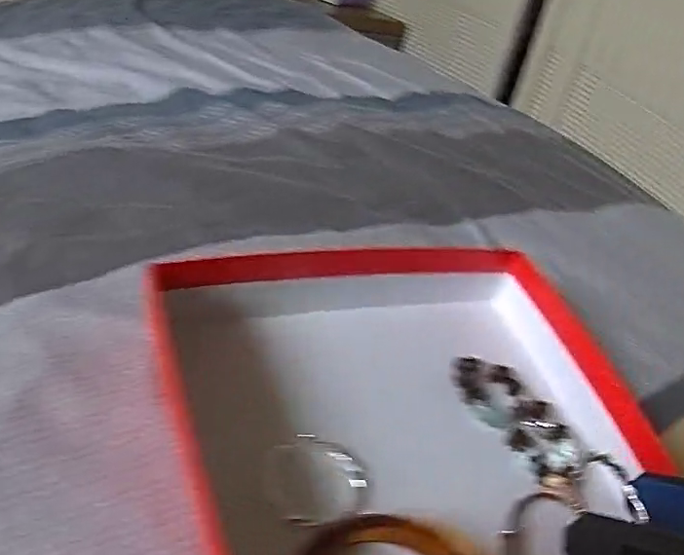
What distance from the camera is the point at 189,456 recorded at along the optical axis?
0.603 ft

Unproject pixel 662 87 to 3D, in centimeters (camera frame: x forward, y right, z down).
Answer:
(118.3, 71.8, -47.0)

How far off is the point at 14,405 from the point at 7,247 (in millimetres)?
119

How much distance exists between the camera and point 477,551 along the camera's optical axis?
0.718 ft

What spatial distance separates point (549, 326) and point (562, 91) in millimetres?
1286

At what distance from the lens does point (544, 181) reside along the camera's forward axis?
1.832 ft

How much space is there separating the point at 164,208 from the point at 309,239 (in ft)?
0.297

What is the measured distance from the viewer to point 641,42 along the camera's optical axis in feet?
3.923

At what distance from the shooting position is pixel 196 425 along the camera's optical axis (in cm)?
23.2

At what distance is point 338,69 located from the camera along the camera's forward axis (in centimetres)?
74.2

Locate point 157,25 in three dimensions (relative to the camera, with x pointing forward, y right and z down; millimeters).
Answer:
(789, -248, -377)

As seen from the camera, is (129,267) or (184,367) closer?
(184,367)

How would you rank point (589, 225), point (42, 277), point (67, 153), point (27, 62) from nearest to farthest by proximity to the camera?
point (42, 277), point (67, 153), point (589, 225), point (27, 62)

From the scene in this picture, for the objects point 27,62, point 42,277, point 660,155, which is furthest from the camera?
point 660,155

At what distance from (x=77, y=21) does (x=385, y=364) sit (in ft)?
2.440

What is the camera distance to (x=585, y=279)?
0.416m

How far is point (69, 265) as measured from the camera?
0.971 feet

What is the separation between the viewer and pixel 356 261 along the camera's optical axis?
11.65 inches

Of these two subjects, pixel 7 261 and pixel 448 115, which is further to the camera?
pixel 448 115

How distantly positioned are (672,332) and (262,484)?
0.334 metres

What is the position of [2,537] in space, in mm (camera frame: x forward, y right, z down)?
(171, -119, 86)

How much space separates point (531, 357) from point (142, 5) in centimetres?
88.1

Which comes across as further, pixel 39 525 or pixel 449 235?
pixel 449 235
